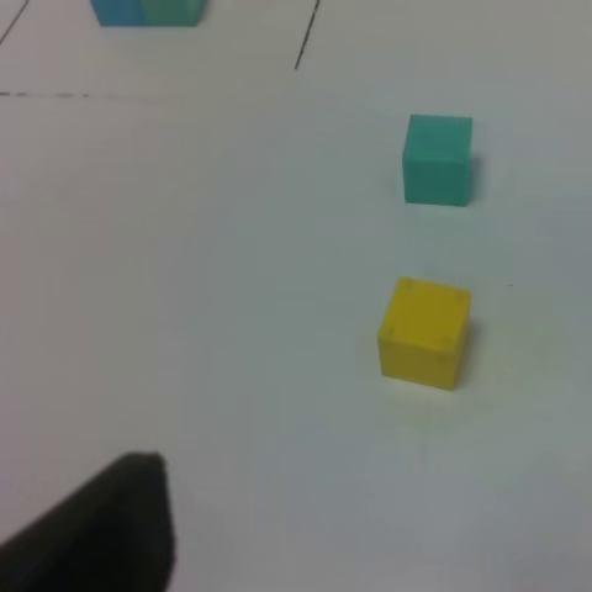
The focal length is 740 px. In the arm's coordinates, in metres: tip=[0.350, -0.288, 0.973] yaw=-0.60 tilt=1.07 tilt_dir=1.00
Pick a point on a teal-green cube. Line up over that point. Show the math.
Teal-green cube: pixel (435, 157)
Spot straight below the gripper: below the picture
Error right in the picture ≈ 0.013 m
Error up in the picture ≈ 0.305 m
Picture right, in the arm's axes = (cos(yaw), sin(yaw)) = (cos(-0.60), sin(-0.60)) = (0.825, -0.565)
Picture up, in the arm's axes = (-sin(yaw), cos(yaw)) = (0.565, 0.825)
Move = error right · picture right + error up · picture up = 0.013 · (0.825, -0.565) + 0.305 · (0.565, 0.825) = (0.183, 0.244) m
Target = tip + move = (0.350, -0.288) + (0.183, 0.244) = (0.533, -0.044) m
Distance to move = √(0.183² + 0.244²) = 0.305 m
Lined up to begin with (within 0.02 m)? 0.305 ≥ 0.02, so no
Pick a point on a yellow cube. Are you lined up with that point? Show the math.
Yellow cube: pixel (424, 334)
Spot straight below the gripper: below the picture
Error right in the picture ≈ 0.002 m
Error up in the picture ≈ 0.173 m
Picture right, in the arm's axes = (cos(yaw), sin(yaw)) = (cos(-0.60), sin(-0.60)) = (0.825, -0.565)
Picture up, in the arm's axes = (-sin(yaw), cos(yaw)) = (0.565, 0.825)
Move = error right · picture right + error up · picture up = 0.002 · (0.825, -0.565) + 0.173 · (0.565, 0.825) = (0.099, 0.142) m
Target = tip + move = (0.350, -0.288) + (0.099, 0.142) = (0.449, -0.146) m
Distance to move = √(0.099² + 0.142²) = 0.173 m
Lined up (within 0.02 m)? 0.173 ≥ 0.02, so no
